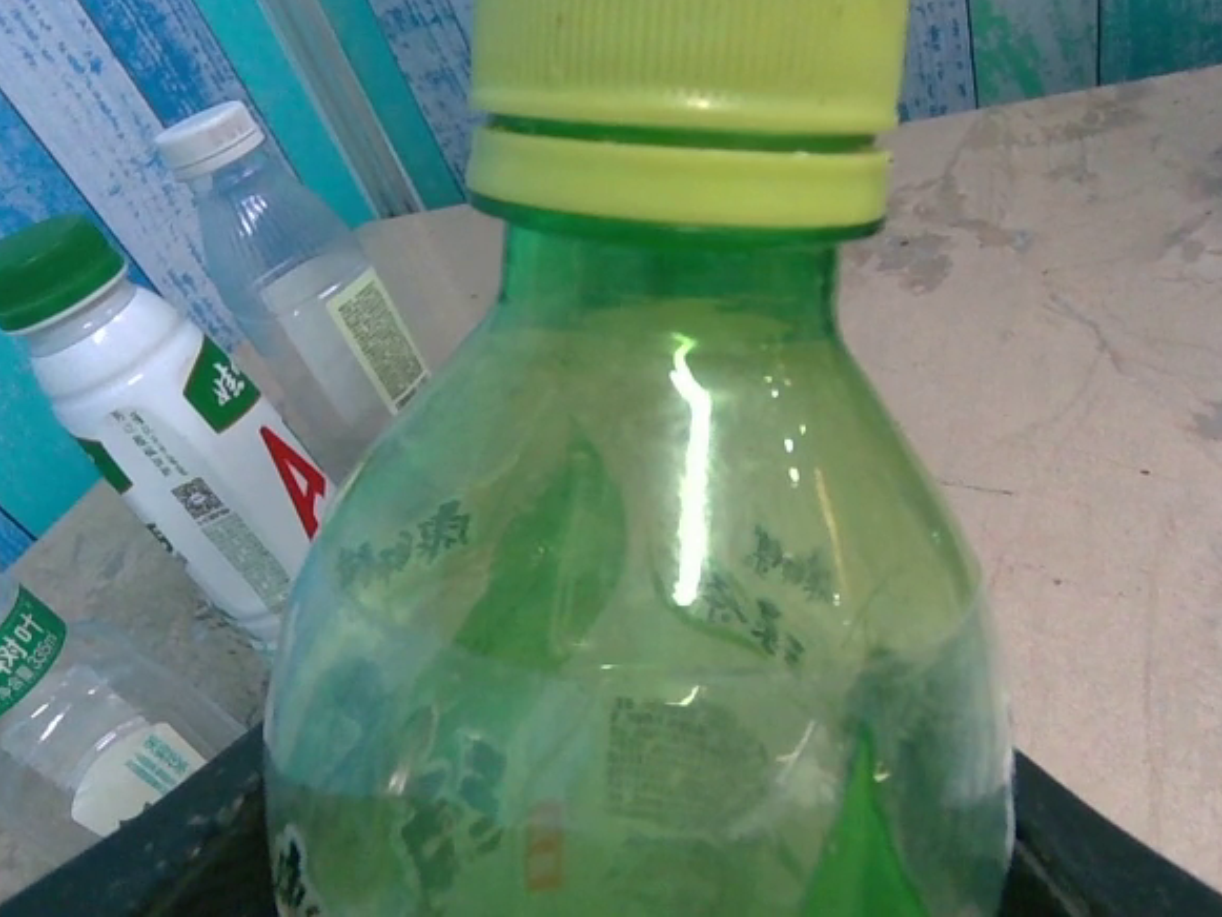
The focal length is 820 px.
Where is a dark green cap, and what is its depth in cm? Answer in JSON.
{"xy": [34, 274], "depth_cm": 23.8}
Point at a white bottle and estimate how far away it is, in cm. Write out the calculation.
Location: (175, 428)
Edge pixels: (102, 471), (230, 361)
Size in the image = sqrt((230 - 102)^2 + (471 - 361)^2) = 169 px
Physical size: about 5.3 cm
Depth = focal length * physical size / size in the image = 820 * 5.3 / 169 = 25.7 cm
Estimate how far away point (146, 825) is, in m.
0.06
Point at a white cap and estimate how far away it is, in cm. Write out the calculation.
Location: (217, 137)
Edge pixels: (164, 162), (251, 119)
Size in the image = sqrt((251 - 164)^2 + (162 - 119)^2) = 97 px
Physical size: about 3.9 cm
Depth = focal length * physical size / size in the image = 820 * 3.9 / 97 = 33.0 cm
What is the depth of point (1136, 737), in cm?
22.8
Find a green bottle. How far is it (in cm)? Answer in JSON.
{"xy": [638, 644], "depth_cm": 5.0}
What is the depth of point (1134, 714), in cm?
23.3
